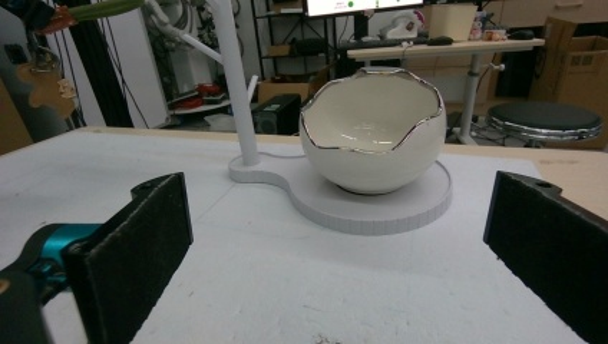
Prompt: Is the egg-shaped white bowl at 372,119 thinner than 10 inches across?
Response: yep

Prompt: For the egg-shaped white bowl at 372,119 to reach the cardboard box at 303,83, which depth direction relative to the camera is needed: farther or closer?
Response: farther

